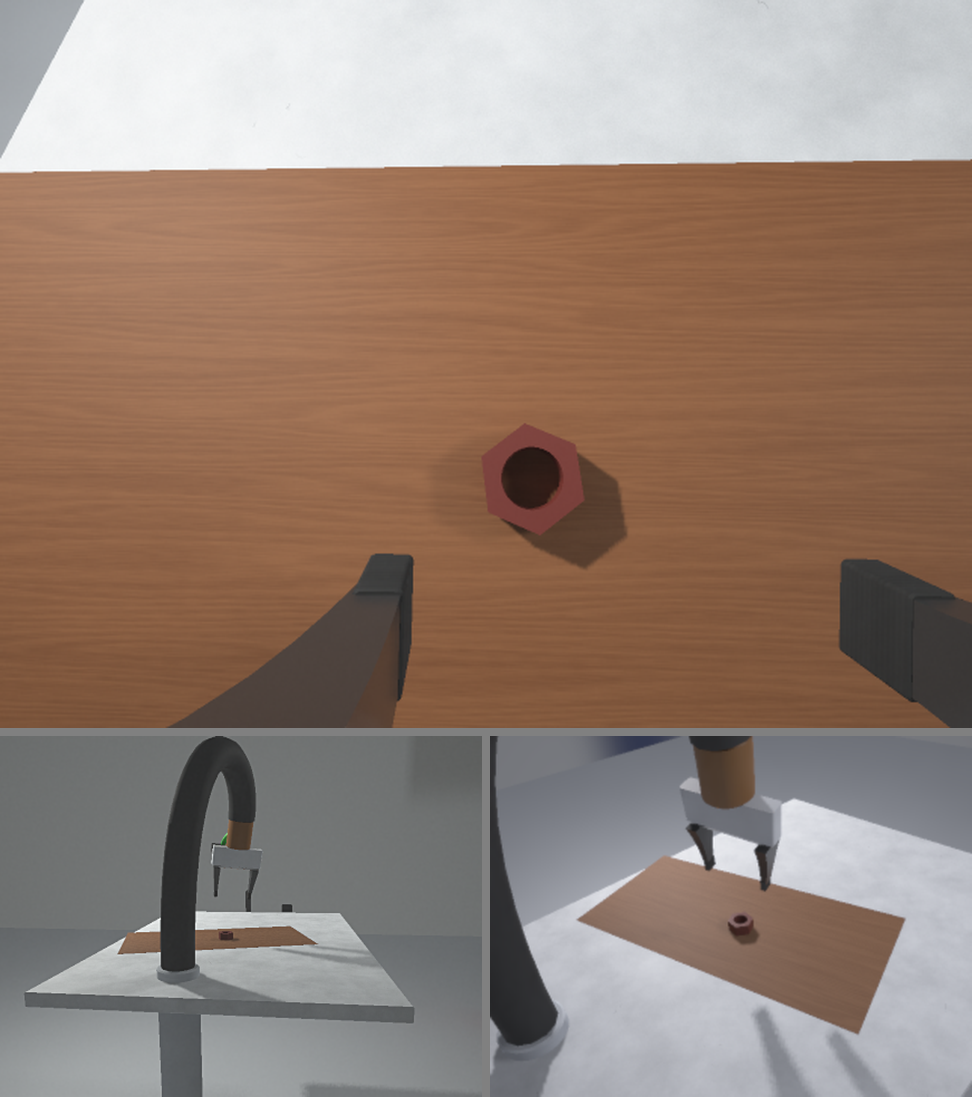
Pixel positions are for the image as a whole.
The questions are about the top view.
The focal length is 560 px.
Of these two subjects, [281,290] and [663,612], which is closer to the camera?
[663,612]

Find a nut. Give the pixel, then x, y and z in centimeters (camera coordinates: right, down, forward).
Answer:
(569, 479), at (3.3, 4.6, 22.4)

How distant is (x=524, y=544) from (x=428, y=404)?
0.074 m

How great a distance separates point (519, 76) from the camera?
287 millimetres

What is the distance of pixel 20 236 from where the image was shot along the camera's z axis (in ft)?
0.926

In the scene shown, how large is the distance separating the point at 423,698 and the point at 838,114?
32.8 cm

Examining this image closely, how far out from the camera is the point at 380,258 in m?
0.270

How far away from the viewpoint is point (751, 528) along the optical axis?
0.236 metres

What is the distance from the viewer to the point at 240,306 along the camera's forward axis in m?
0.269

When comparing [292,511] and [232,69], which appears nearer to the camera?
[292,511]

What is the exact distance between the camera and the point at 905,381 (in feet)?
0.806

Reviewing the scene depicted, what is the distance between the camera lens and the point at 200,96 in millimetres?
294

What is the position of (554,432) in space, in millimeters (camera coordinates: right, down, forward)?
(31, 31, 249)

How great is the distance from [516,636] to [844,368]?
0.602 feet

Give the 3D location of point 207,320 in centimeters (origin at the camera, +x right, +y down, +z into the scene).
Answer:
(-13.3, -2.1, 26.8)

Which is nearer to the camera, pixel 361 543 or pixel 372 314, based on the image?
pixel 361 543

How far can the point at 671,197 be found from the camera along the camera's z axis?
269 millimetres

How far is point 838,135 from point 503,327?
0.187 m
